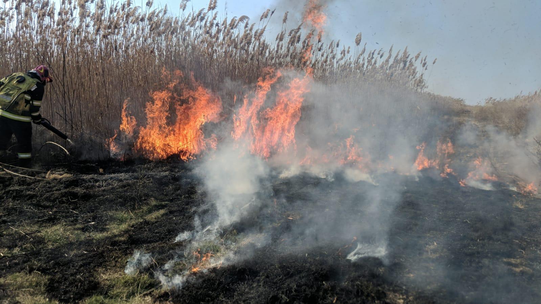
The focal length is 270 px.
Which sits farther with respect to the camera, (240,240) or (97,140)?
(97,140)

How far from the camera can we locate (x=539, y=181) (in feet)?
16.5

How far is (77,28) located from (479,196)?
8997mm

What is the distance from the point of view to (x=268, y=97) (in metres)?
7.45

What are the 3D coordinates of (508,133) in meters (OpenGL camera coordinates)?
(6.87, 0.55, -7.77)

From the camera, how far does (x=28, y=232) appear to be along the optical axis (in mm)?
3242

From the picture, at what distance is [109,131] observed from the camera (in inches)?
257

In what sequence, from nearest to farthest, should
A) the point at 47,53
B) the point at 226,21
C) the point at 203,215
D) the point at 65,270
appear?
the point at 65,270 → the point at 203,215 → the point at 47,53 → the point at 226,21

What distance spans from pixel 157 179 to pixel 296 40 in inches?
212

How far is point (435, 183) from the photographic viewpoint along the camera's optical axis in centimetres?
539

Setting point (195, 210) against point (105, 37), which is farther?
point (105, 37)

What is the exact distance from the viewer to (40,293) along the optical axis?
2.28 meters

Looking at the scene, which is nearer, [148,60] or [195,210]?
[195,210]

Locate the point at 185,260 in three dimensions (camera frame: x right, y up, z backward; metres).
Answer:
(-0.87, -1.12, -2.78)

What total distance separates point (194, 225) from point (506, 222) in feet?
13.5

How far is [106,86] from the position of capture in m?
6.51

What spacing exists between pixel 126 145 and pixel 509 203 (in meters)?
7.67

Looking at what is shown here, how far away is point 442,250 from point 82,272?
3682mm

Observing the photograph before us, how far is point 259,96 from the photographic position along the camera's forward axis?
24.1ft

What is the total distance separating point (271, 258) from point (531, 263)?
2.63 meters

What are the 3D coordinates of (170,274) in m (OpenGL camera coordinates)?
(-0.95, -1.17, -2.56)

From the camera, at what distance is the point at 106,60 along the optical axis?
6477 millimetres

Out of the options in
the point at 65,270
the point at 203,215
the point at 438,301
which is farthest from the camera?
the point at 203,215
